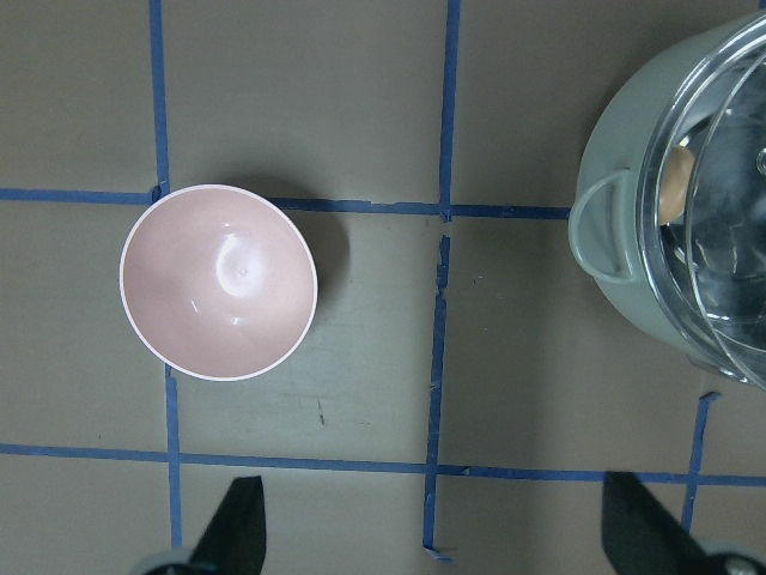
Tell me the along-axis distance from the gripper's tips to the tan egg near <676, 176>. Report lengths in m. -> 0.240 m
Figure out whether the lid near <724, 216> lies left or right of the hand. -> right
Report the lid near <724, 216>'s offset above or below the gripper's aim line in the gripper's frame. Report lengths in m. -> 0.083 m up
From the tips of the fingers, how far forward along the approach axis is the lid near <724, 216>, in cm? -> 27.8 cm
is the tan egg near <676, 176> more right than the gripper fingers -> yes
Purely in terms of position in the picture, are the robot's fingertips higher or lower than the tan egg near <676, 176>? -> lower
